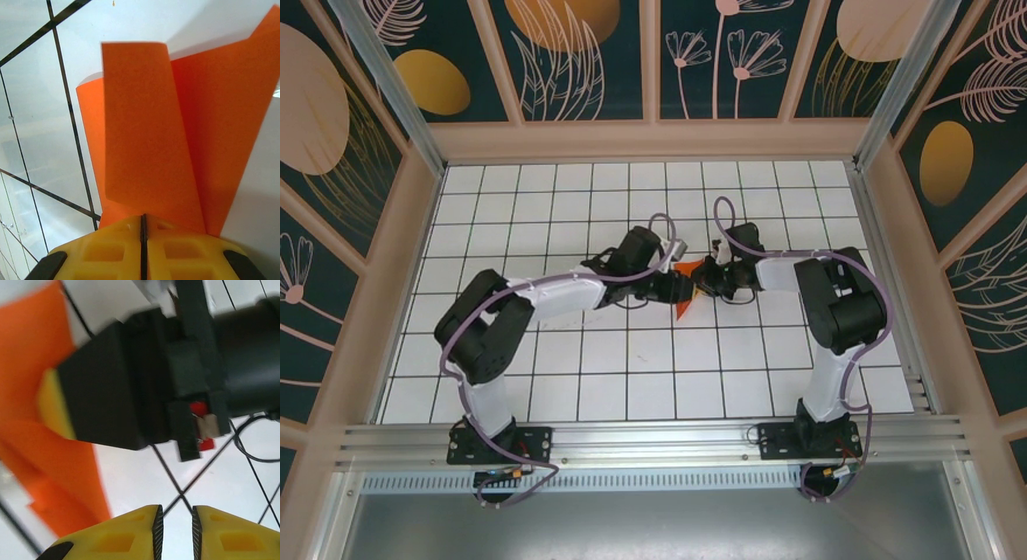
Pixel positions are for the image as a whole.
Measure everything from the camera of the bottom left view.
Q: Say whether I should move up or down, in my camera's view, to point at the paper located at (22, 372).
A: up
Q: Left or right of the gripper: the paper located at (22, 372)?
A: left
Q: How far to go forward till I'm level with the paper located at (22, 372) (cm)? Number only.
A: 6.9
